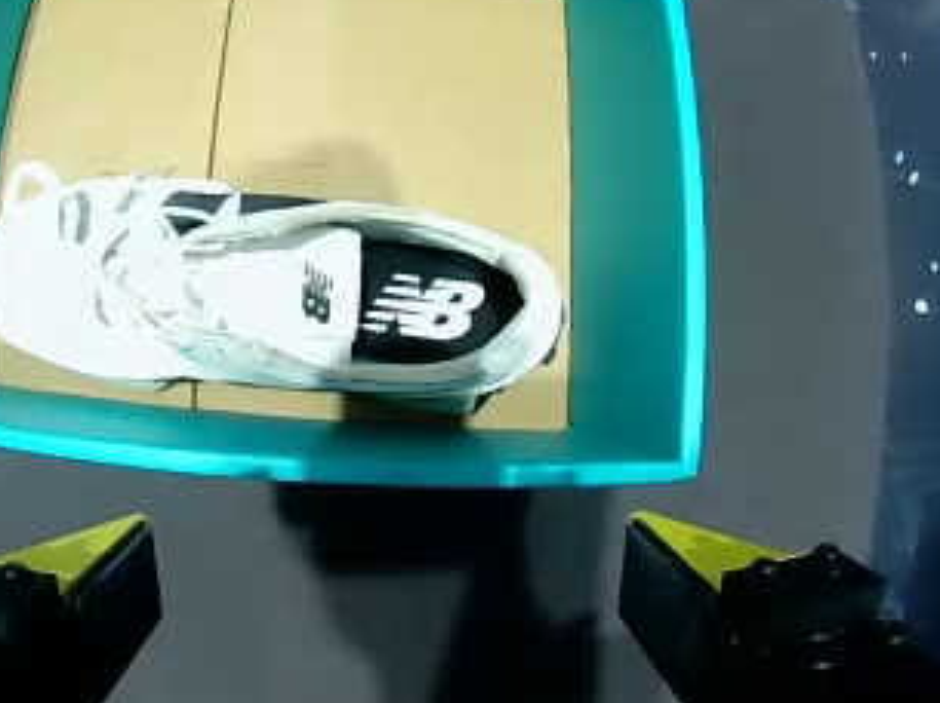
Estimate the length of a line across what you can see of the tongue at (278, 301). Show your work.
True size: about 4.3 cm
Edges: (278, 242), (278, 346)
Size in pixels = 346 - 242 = 104 px
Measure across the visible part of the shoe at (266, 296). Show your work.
True size: about 8.1 cm
Edges: (257, 385), (277, 198)
Size in pixels = sqrt((277 - 257)^2 + (385 - 198)^2) = 188 px
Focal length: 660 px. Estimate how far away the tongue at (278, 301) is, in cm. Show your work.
Distance from the camera = focal length * true size / size in pixels = 660 * 4.3 / 104 = 27.3 cm
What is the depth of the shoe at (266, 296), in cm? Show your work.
Distance from the camera = focal length * true size / size in pixels = 660 * 8.1 / 188 = 28.4 cm
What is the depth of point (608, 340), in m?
0.314
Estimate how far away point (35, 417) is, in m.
0.248
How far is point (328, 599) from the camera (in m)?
0.347
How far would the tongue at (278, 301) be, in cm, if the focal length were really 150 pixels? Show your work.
Distance from the camera = focal length * true size / size in pixels = 150 * 4.3 / 104 = 6.2 cm
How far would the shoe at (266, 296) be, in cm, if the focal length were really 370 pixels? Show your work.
Distance from the camera = focal length * true size / size in pixels = 370 * 8.1 / 188 = 15.9 cm
